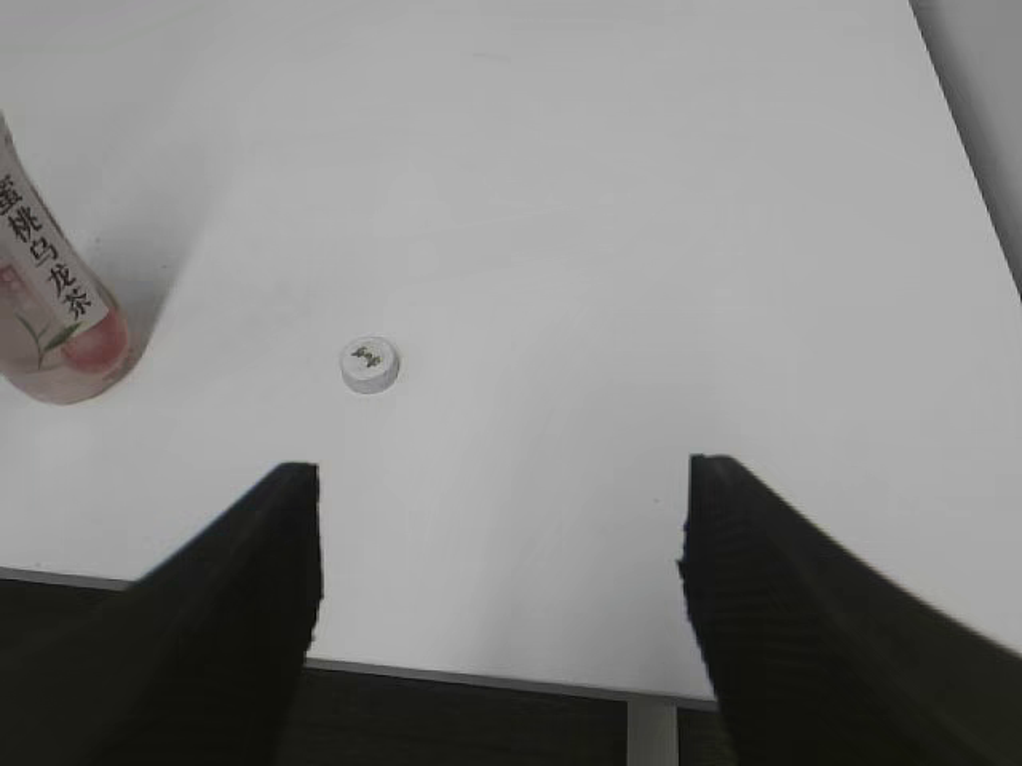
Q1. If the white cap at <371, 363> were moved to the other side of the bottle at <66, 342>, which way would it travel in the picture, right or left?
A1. left

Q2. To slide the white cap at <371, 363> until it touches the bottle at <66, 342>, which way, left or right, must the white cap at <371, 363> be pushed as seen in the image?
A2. left

